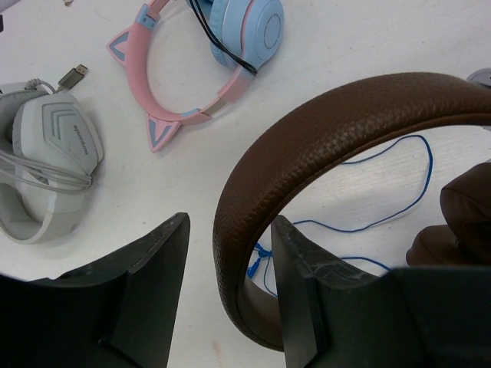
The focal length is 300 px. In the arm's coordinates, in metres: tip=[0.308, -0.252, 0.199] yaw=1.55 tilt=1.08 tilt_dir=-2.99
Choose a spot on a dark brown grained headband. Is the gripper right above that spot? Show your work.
Dark brown grained headband: at (362, 114)
Spot straight below the gripper: (287, 229)
Gap right in the image ~ 0.060 m
Gap up in the image ~ 0.023 m
Image right, in the arm's axes = (cos(yaw), sin(yaw)) = (cos(1.55), sin(1.55)) = (0.021, 1.000)
Image up, in the arm's axes = (-sin(yaw), cos(yaw)) = (-1.000, 0.021)
Move = gap right * image right + gap up * image up = 0.060 * (0.021, 1.000) + 0.023 * (-1.000, 0.021) = (-0.022, 0.060) m
Goal = tip + move = (0.308, -0.252) + (-0.022, 0.060) = (0.286, -0.192) m
Distance to move = sqrt((-0.022)**2 + 0.060**2) = 0.064 m
Lined up (within 0.02 m)? 0.064 >= 0.02, so no
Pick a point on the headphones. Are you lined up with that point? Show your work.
Headphones: at (50, 143)
Spot straight below the gripper: (287, 229)
Gap right in the image ~ -0.256 m
Gap up in the image ~ 0.096 m
Image right, in the arm's axes = (cos(yaw), sin(yaw)) = (cos(1.55), sin(1.55)) = (0.021, 1.000)
Image up, in the arm's axes = (-sin(yaw), cos(yaw)) = (-1.000, 0.021)
Move = gap right * image right + gap up * image up = -0.256 * (0.021, 1.000) + 0.096 * (-1.000, 0.021) = (-0.101, -0.254) m
Goal = tip + move = (0.308, -0.252) + (-0.101, -0.254) = (0.207, -0.506) m
Distance to move = sqrt((-0.101)**2 + (-0.254)**2) = 0.273 m
Lined up (within 0.02 m)? 0.273 >= 0.02, so no
